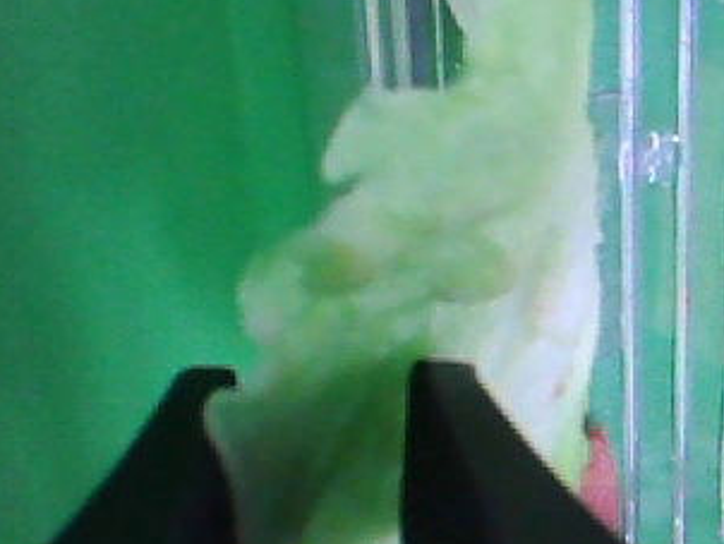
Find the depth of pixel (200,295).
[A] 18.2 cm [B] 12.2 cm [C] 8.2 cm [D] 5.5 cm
[A] 18.2 cm

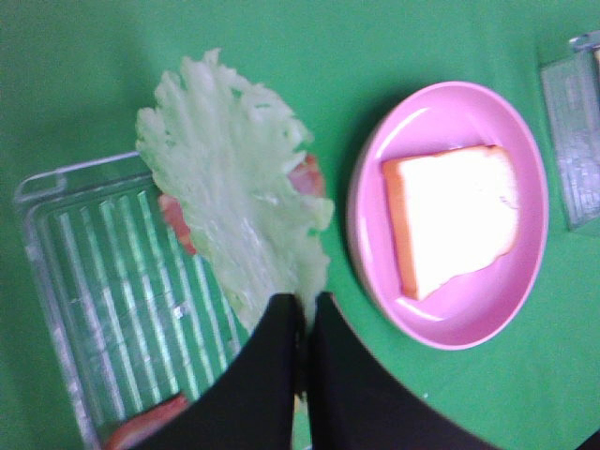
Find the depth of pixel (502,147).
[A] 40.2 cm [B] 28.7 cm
[A] 40.2 cm

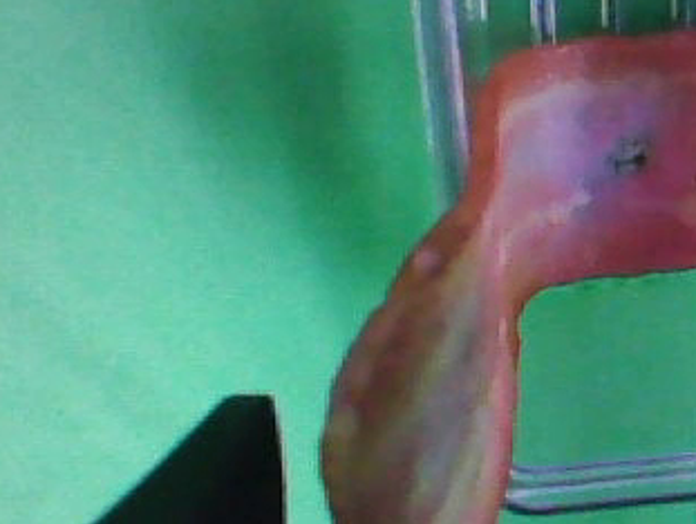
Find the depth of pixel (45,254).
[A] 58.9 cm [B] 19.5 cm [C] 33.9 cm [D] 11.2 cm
[B] 19.5 cm

